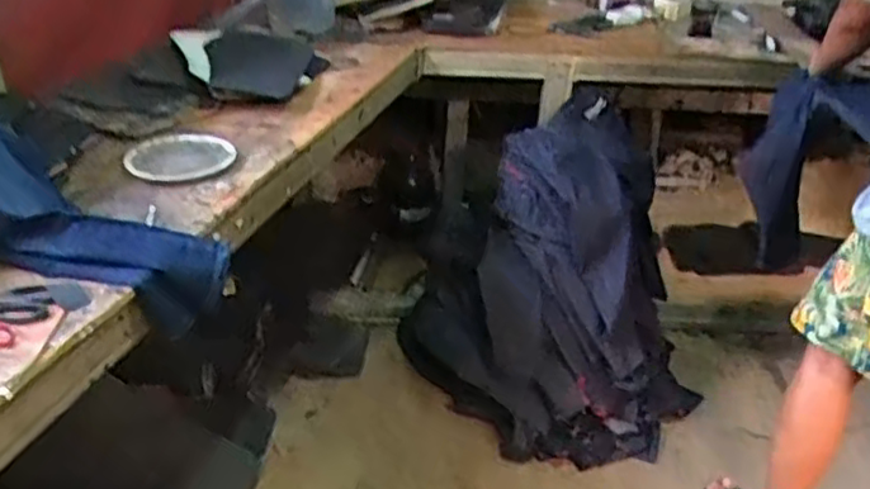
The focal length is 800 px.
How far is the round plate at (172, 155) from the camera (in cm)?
139.1
